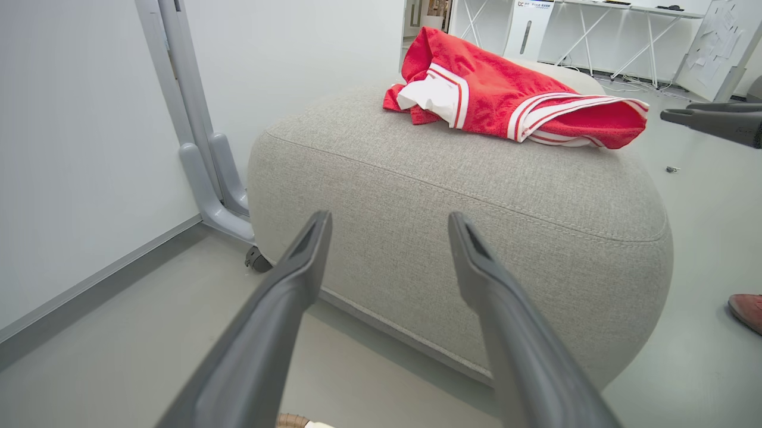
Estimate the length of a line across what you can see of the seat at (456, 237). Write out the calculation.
Real span ≈ 50.9 cm
Endpoints: (246, 180), (666, 295)
Apparent span = √((666 - 246)² + (295 - 180)²) = 435 px
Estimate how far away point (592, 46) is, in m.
2.333
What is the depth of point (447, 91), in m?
0.346
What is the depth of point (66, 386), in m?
0.391
